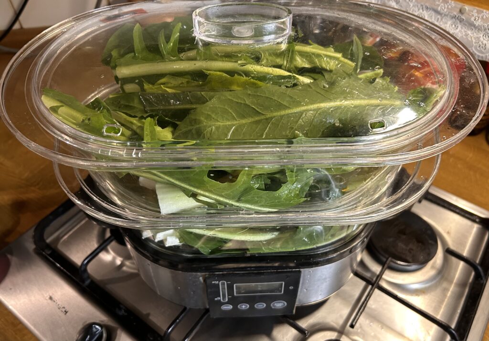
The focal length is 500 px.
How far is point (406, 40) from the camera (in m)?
0.533
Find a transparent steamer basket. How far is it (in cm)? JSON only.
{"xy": [233, 217], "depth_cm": 47.4}
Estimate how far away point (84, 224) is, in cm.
68.3
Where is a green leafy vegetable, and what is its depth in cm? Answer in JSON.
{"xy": [294, 111], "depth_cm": 43.4}
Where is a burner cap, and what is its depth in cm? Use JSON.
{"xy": [404, 242], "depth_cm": 64.3}
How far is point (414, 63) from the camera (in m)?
0.499
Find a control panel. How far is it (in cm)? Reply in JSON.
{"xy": [252, 293], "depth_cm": 52.9}
